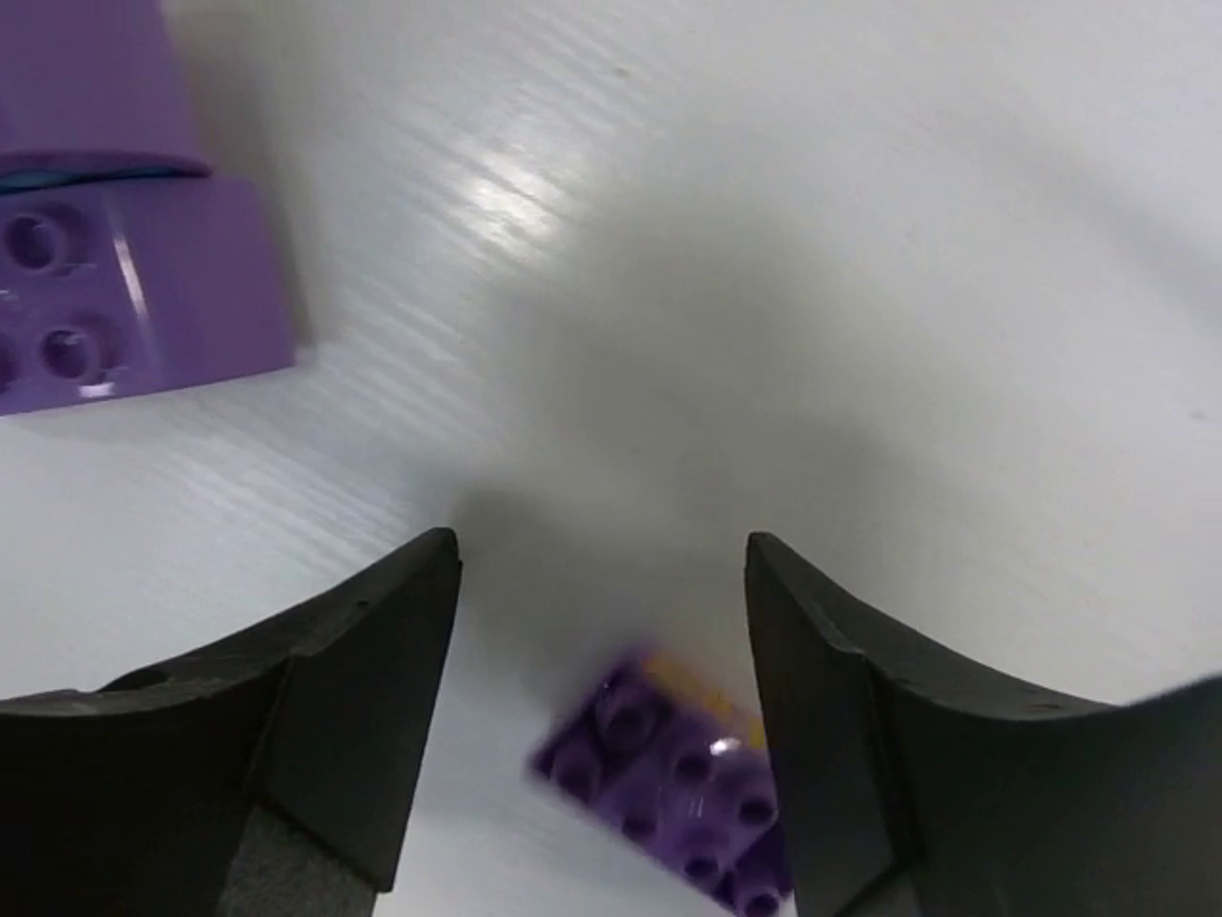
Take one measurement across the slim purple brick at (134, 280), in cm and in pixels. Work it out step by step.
Actual size ≈ 3.0 cm
Edge pixels: (121, 181), (149, 391)
Apparent size = √((149 - 121)² + (391 - 181)²) = 212 px
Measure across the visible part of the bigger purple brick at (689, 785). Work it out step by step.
Actual size ≈ 3.4 cm
Edge pixels: (643, 851), (742, 713)
Apparent size = √((742 - 643)² + (851 - 713)²) = 170 px
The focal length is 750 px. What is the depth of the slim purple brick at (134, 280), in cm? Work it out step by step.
Distance from the camera = focal length × actual size / apparent size = 750 × 3.0 / 212 = 10.6 cm
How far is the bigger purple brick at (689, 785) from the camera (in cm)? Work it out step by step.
Distance from the camera = focal length × actual size / apparent size = 750 × 3.4 / 170 = 15.0 cm
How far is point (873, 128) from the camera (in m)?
0.137
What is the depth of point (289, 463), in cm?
14.4
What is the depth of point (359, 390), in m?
0.142
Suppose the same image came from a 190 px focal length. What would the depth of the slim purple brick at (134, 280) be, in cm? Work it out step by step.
Distance from the camera = focal length × actual size / apparent size = 190 × 3.0 / 212 = 2.7 cm
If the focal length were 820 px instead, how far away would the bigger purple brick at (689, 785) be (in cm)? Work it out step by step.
Distance from the camera = focal length × actual size / apparent size = 820 × 3.4 / 170 = 16.4 cm
